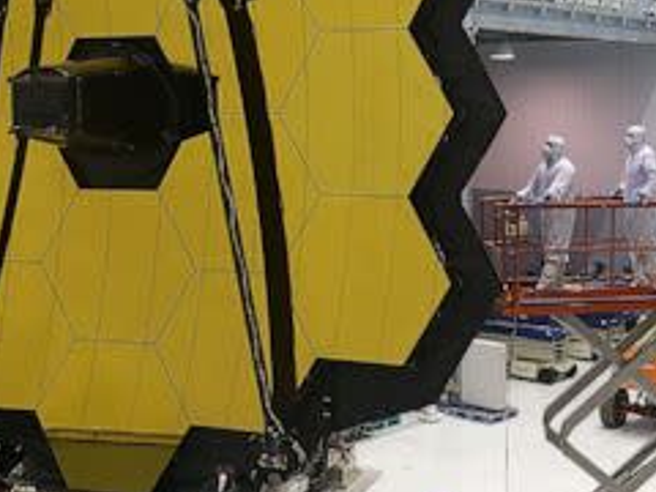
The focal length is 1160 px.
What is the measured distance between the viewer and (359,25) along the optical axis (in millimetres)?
4497

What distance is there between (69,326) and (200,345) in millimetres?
708

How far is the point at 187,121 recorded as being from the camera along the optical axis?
4.97 meters

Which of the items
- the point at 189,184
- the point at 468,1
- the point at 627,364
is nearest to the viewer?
the point at 468,1

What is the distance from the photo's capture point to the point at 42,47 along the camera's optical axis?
17.2ft

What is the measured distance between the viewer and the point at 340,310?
4.73 metres

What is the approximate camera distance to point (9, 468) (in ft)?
19.1

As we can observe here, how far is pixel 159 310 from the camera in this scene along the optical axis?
5252 mm

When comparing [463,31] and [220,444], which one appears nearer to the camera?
[463,31]

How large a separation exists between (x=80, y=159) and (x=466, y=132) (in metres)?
1.85

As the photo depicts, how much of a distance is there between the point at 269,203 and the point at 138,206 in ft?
2.47

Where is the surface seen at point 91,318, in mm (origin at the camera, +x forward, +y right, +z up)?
(5412, -1090, -332)

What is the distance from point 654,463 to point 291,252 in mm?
5656

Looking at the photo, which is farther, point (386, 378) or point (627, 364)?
point (627, 364)

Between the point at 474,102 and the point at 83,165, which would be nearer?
the point at 474,102

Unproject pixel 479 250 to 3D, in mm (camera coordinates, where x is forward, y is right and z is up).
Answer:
(4483, 591, -15)

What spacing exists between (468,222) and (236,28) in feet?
4.12

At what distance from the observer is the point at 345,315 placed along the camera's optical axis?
15.5 feet

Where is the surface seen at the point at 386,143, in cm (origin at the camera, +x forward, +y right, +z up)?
(454, 23, 41)

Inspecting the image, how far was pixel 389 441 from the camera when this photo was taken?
663 inches

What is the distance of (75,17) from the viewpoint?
5.14 metres

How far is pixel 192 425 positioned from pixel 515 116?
22.0 m

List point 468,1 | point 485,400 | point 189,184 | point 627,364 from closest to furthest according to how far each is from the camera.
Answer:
point 468,1
point 189,184
point 627,364
point 485,400
